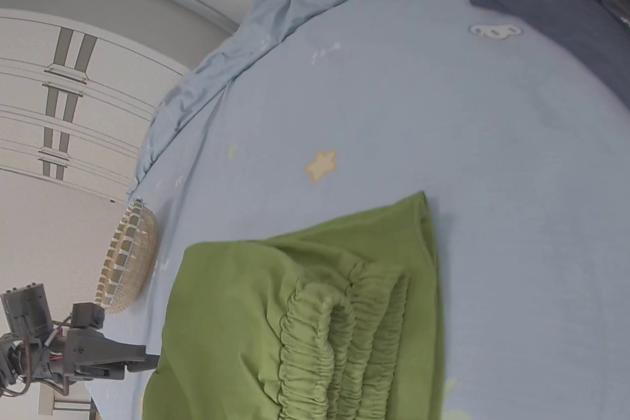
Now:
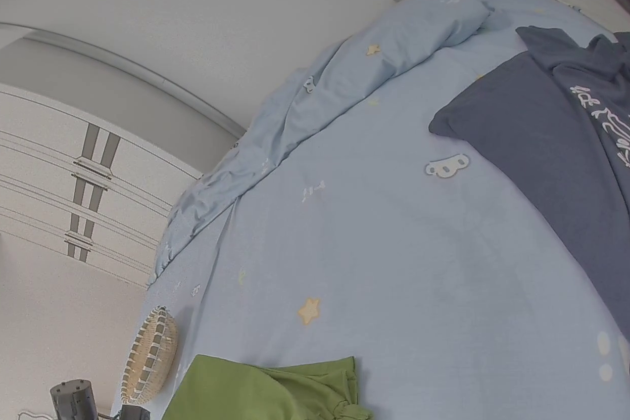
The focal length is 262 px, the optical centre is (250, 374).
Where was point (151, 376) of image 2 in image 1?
[123, 276]
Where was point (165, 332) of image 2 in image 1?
[140, 225]
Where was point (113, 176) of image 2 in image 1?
[89, 81]
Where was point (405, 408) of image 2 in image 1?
[471, 271]
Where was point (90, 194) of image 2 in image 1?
[64, 104]
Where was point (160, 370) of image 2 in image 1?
[134, 270]
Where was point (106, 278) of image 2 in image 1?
[86, 196]
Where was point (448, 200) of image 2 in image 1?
[500, 56]
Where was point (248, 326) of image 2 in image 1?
[239, 199]
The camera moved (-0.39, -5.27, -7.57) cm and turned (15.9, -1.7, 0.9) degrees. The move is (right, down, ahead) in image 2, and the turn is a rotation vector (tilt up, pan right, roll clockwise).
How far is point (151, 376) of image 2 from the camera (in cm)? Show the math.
Match in image 1: (123, 276)
Lens distortion: too large to triangulate
Depth ~ 55.5 cm
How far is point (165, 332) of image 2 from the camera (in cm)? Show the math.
Match in image 1: (140, 225)
Lens distortion: too large to triangulate
Depth ~ 57.8 cm
